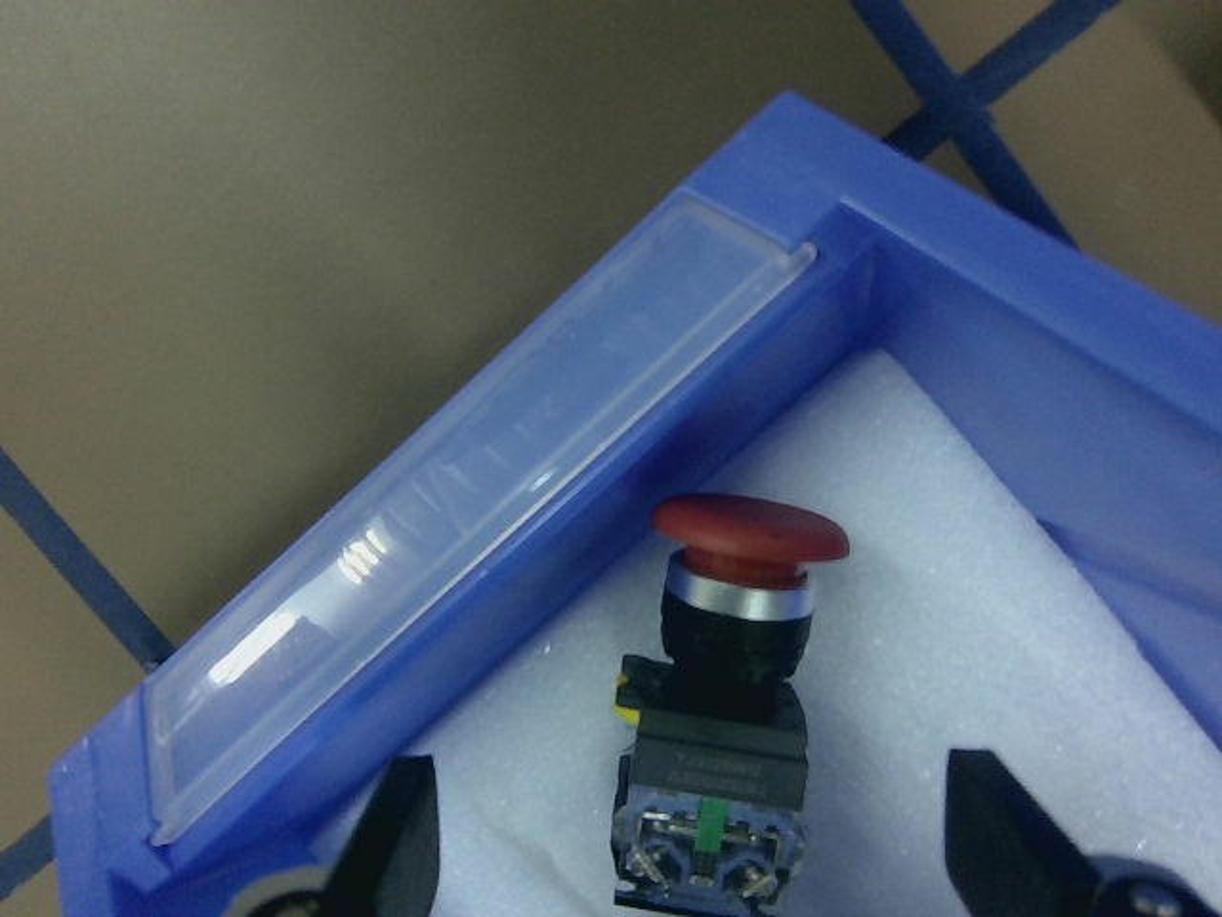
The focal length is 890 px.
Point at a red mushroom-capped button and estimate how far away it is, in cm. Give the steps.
Location: (753, 543)
Edges: (655, 526), (842, 557)
Apparent size = √((842 - 655)² + (557 - 526)²) = 190 px
Real size ≈ 3.6 cm
Depth = focal length × real size / apparent size = 890 × 3.6 / 190 = 16.9 cm
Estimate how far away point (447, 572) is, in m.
0.160
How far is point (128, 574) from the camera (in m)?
0.231
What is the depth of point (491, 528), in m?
0.159
